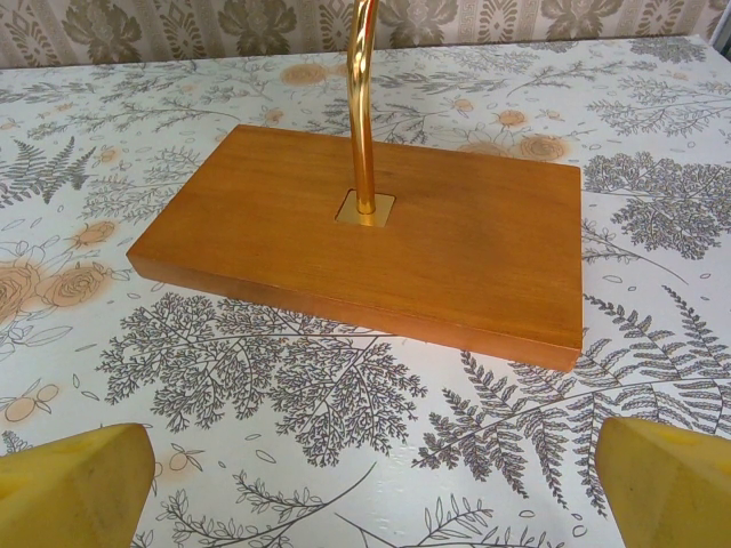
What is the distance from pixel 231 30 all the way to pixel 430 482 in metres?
0.407

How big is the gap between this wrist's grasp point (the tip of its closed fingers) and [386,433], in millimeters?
83

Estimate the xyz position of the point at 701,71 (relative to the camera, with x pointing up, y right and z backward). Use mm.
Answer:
(158, 261, -345)

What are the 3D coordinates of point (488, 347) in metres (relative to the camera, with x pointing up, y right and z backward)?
(-0.031, 0.050, -0.187)

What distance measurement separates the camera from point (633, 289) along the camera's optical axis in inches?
8.30

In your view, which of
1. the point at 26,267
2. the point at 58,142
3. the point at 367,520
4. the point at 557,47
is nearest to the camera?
the point at 367,520

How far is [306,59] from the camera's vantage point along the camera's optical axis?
39.0cm

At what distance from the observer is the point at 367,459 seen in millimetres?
165

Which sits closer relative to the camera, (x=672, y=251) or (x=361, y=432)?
(x=361, y=432)

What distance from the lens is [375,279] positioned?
0.655 ft

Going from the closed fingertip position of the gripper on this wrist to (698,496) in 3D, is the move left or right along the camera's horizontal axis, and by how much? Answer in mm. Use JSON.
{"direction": "right", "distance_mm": 48}

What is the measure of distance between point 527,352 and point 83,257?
0.233 metres

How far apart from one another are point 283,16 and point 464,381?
1.183 ft

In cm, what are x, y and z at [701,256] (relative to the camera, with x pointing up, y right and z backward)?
(0.9, 16.8, -22.2)

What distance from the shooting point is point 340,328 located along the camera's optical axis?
0.671 feet

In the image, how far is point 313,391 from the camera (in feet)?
0.606

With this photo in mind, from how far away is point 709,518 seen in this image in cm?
6.5

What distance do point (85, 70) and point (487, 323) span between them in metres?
0.427

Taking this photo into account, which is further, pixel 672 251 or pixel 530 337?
pixel 672 251

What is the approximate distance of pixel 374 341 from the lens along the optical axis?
0.652ft

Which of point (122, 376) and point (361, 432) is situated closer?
point (361, 432)

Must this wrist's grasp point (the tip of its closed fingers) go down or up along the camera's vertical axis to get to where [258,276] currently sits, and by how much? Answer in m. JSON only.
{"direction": "up", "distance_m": 0.034}

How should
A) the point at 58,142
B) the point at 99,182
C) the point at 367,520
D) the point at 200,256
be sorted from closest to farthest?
the point at 367,520, the point at 200,256, the point at 99,182, the point at 58,142

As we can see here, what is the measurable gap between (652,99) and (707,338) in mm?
212

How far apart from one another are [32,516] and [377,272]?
0.504 ft

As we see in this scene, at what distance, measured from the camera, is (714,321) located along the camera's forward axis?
0.197 metres

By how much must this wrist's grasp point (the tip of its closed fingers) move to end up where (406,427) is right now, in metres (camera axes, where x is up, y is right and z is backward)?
(-0.024, 0.013, -0.080)
